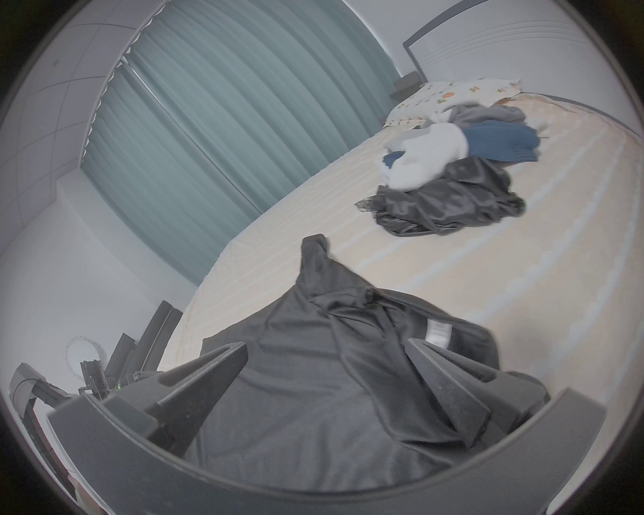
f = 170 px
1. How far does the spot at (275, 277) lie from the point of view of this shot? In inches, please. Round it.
17 inches
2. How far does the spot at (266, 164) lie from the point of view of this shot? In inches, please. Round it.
54 inches
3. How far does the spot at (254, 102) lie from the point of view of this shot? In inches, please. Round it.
41 inches
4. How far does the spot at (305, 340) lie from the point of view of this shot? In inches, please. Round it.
9 inches
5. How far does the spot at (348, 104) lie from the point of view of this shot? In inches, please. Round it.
43 inches
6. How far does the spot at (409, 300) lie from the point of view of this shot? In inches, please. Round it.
7 inches
